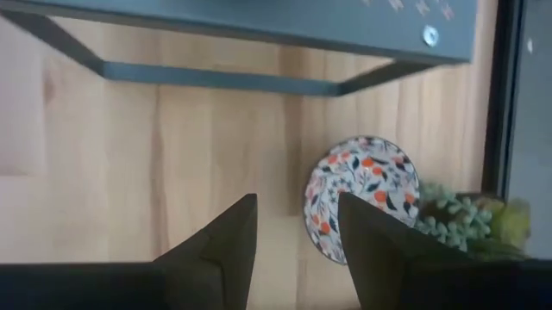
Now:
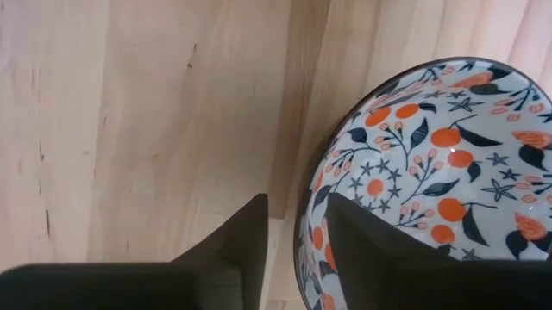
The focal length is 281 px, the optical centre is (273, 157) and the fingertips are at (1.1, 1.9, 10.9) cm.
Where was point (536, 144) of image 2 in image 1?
[399, 161]
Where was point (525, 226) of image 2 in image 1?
[408, 198]
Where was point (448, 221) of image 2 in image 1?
[380, 202]
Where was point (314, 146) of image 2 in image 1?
[306, 176]
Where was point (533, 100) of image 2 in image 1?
[388, 145]
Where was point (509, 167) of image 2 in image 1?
[395, 172]
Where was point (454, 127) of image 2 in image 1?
[369, 158]
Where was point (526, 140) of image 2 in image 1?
[396, 160]
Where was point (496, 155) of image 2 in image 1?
[389, 167]
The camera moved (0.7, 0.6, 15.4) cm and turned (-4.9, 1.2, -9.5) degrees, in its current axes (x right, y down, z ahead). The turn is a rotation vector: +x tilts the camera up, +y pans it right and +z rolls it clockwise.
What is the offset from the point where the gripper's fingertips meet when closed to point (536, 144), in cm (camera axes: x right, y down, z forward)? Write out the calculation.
Same point in image 1: (399, 161)
Lens distortion: small
Corrected for the turn = (399, 161) rotated by (4.9, -1.2, 9.5) degrees = (392, 157)
Shift in x = 392 - 536 = -144 px
Pixels from centre = 392 - 273 = 119 px
Depth = (focal length × move right - pixels from centre × move ahead) / shift = (281 × 0.7 - 119 × 15.4) / (-144) = (196.7 - 1832.6) / (-144) = -1635.9 / (-144) = 11.4 cm
Right of the camera = (x - centre x) × depth / focal length = (536 - 273) × 11.4 / 281 = 10.7 cm
Down from the camera = (y - centre y) × depth / focal length = (144 - 157) × 11.4 / 281 = -0.5 cm
From the fingertips = (right, down, depth) - fingertips = (10.7, -0.5, 11.4) - (1.1, 1.9, 10.9) = (9.6, -2.4, 0.5) cm
Would the fingertips close on that exact spot? no
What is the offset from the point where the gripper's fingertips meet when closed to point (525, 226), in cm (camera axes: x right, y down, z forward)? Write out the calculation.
Same point in image 1: (408, 198)
Lens distortion: small
Corrected for the turn = (408, 198) rotated by (4.9, -1.2, 9.5) degrees = (393, 194)
Shift in x = 393 - 525 = -132 px
Pixels from centre = 393 - 273 = 120 px
Depth = (focal length × move right - pixels from centre × move ahead) / shift = (281 × 0.7 - 120 × 15.4) / (-132) = (196.7 - 1848) / (-132) = -1651.3 / (-132) = 12.5 cm
Right of the camera ≈ 11.4 cm
Down from the camera ≈ 3.1 cm
From the fingertips = (right, down, depth) - fingertips = (11.4, 3.1, 12.5) - (1.1, 1.9, 10.9) = (10.3, 1.2, 1.6) cm
Would the fingertips close on that exact spot? no
